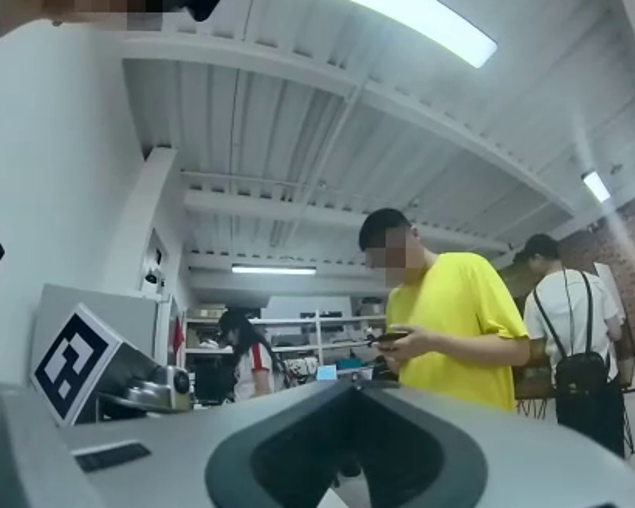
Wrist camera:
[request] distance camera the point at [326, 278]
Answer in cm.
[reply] 456.4 cm.
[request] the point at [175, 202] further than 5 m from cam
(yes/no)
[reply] No.
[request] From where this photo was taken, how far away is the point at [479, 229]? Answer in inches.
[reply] 133.8 in.
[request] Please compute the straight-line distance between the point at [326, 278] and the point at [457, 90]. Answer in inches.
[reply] 146.2 in.
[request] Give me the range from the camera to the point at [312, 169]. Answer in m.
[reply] 2.246 m.
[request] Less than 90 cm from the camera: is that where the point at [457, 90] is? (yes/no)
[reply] No.
